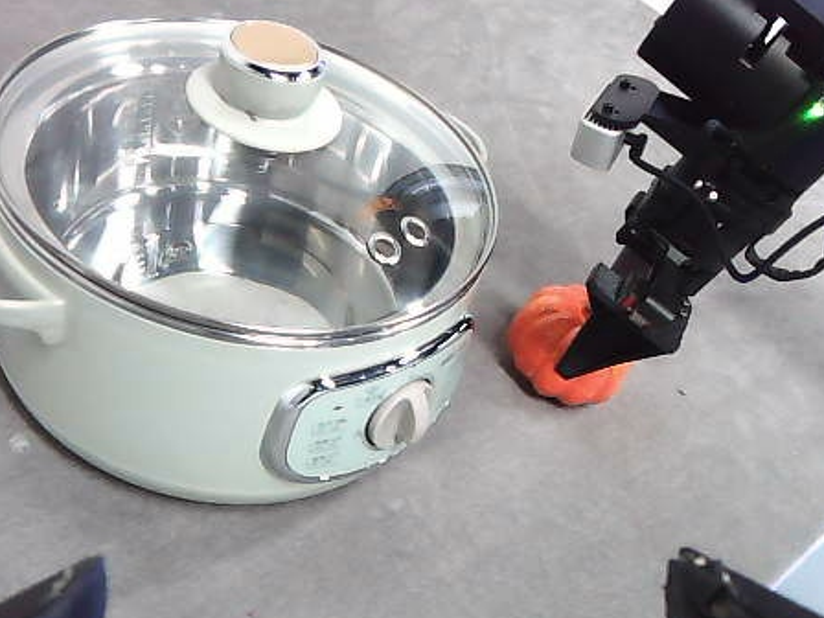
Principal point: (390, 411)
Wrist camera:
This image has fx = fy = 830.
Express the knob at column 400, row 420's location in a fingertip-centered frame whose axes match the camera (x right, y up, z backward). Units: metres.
(0.004, 0.023, -0.254)

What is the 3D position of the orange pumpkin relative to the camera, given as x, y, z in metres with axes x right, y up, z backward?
(0.102, 0.061, -0.519)

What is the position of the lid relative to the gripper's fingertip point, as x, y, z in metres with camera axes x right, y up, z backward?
(-0.054, 0.144, -0.372)

